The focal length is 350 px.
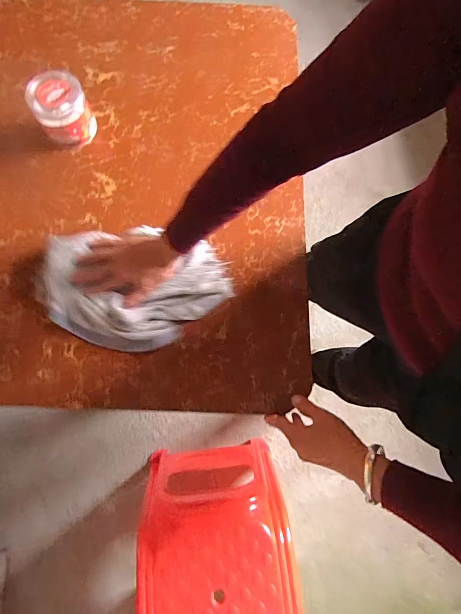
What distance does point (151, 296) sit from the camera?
0.53m

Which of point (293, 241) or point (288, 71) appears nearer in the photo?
point (293, 241)

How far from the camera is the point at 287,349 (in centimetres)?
55.0

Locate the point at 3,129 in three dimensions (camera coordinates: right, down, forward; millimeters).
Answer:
(-414, -325, 585)

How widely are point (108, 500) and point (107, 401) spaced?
0.69 metres

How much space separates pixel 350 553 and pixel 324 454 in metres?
0.84

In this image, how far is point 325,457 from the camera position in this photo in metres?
0.43

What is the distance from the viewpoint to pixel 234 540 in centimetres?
65.8

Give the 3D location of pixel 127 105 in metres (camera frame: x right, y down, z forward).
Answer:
(-0.192, -0.377, 0.604)

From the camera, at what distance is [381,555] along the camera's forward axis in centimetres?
107.2

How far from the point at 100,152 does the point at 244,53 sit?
14.19 inches

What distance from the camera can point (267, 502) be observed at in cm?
69.8

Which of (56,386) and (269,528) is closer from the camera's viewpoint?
(56,386)

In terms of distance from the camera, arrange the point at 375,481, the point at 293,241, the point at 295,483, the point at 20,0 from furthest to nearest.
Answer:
the point at 295,483, the point at 20,0, the point at 293,241, the point at 375,481

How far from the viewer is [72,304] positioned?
1.693 feet

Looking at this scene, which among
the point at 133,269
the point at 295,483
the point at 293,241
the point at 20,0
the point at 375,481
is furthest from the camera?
the point at 295,483

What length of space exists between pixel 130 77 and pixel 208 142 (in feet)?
0.68

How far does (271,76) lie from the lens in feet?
2.13

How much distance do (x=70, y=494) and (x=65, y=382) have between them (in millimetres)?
703

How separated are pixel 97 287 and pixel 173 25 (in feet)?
1.86

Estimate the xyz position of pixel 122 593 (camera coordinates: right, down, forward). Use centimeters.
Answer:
(-28.7, 74.5, 99.6)

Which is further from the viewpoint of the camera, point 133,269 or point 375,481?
point 133,269

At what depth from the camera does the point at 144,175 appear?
1.902 feet
